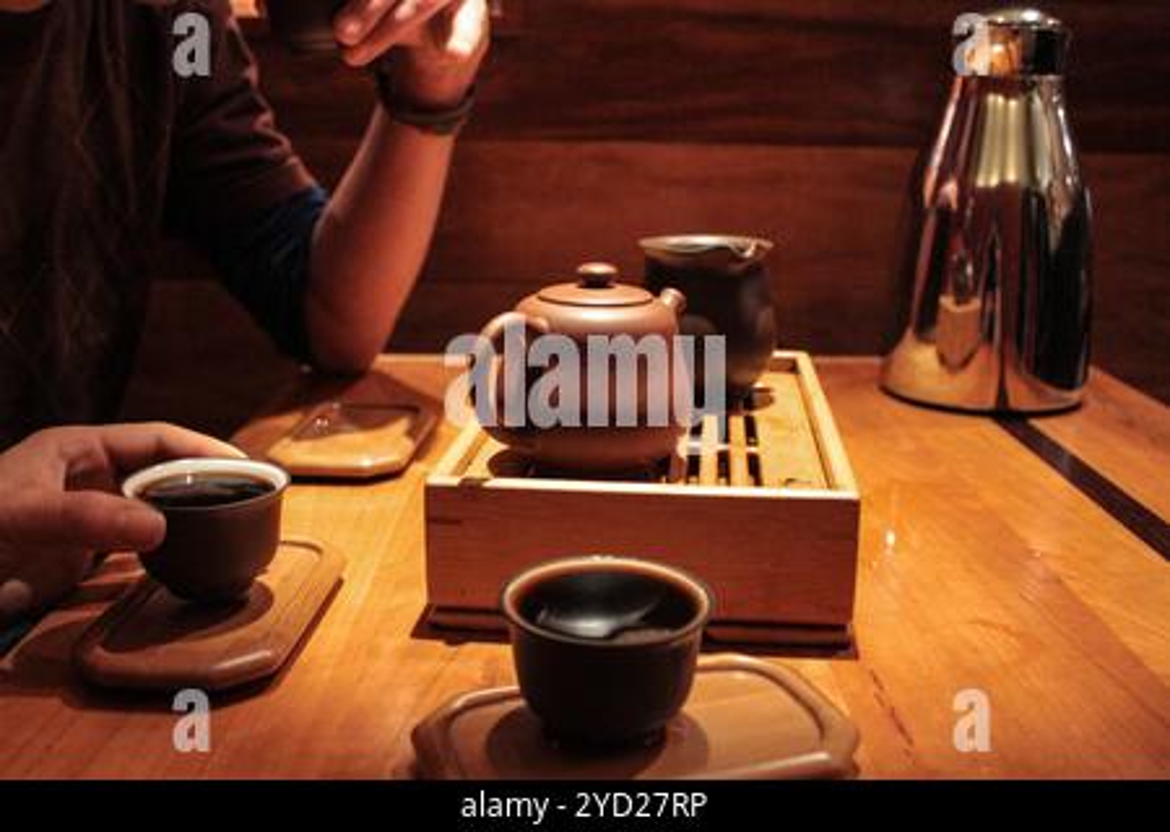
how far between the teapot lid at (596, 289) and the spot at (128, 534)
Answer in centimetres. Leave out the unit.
21.4

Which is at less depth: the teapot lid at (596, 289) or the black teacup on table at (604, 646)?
black teacup on table

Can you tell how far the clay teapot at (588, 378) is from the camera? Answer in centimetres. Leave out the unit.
78.4

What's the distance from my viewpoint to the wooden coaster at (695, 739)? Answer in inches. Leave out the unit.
27.0

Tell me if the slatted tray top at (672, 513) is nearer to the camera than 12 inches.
Nope.

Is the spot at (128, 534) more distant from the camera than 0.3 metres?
Yep.

